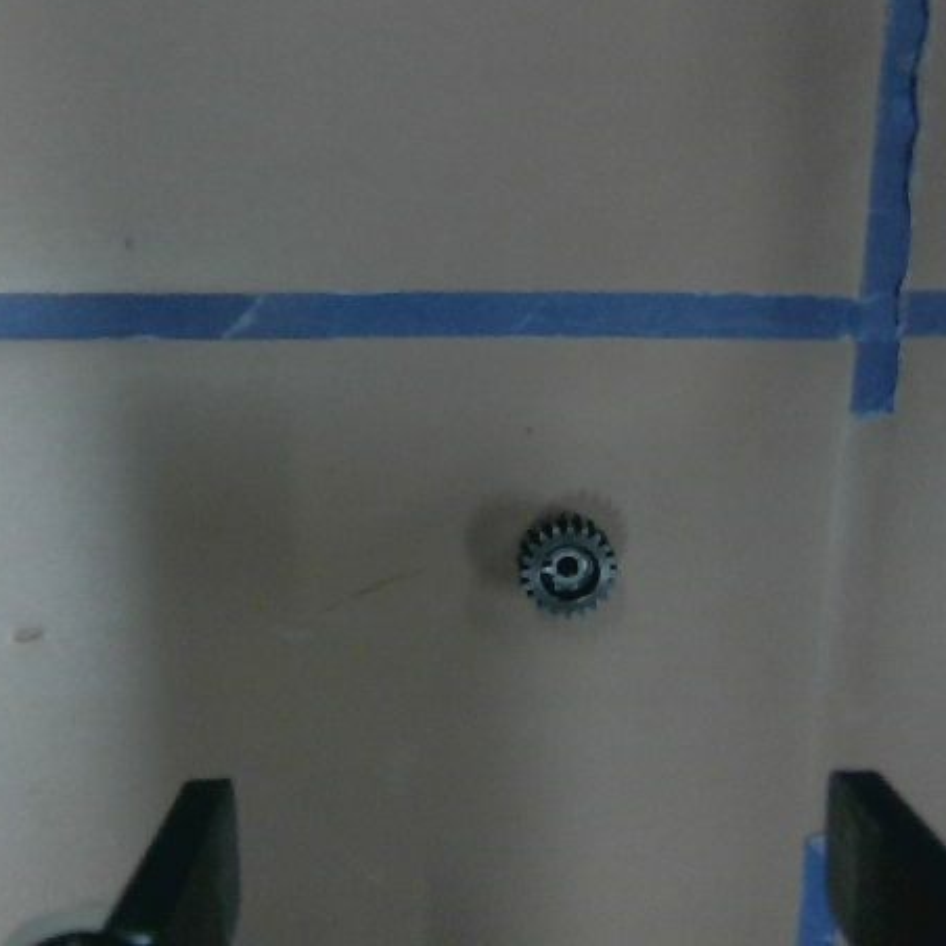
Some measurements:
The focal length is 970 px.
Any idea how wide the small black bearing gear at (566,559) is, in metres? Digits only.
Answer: 0.02
